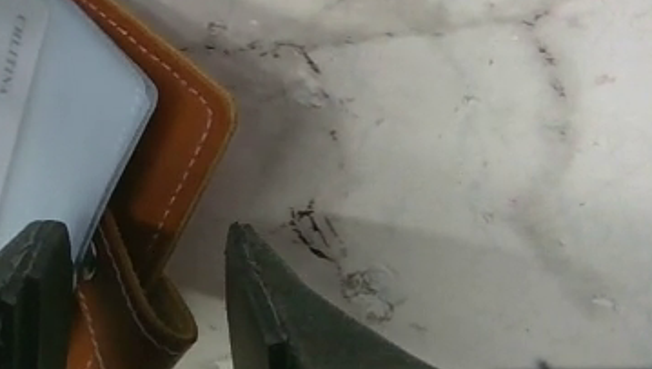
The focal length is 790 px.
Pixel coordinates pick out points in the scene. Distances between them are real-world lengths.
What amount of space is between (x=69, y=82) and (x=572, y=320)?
0.104 meters

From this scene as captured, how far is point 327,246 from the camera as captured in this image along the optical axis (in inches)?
6.62

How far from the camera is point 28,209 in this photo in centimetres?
14.8

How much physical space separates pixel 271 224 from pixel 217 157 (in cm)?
3.0

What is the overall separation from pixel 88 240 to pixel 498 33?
0.274 feet

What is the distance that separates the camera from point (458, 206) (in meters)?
0.159

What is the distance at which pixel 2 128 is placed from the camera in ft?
0.486

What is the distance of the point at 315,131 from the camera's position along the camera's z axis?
16.1 cm

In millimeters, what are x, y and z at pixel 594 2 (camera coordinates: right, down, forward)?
(44, -31, 142)

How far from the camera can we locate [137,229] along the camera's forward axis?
0.147 metres

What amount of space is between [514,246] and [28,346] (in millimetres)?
95

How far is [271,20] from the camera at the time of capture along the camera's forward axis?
0.156m

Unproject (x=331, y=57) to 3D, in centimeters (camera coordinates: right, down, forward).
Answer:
(0.1, -2.5, 15.5)

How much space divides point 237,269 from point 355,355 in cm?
3.7

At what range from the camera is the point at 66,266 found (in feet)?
0.425

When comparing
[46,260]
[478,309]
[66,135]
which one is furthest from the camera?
[478,309]

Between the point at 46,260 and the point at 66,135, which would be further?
the point at 66,135

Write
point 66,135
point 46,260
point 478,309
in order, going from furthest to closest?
1. point 478,309
2. point 66,135
3. point 46,260

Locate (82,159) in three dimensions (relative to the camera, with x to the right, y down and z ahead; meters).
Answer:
(-0.045, -0.005, 0.141)

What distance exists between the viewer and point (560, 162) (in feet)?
0.498

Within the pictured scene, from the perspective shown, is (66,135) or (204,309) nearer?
(66,135)

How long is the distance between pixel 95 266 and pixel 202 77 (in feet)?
0.134

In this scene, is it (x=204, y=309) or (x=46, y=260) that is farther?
(x=204, y=309)
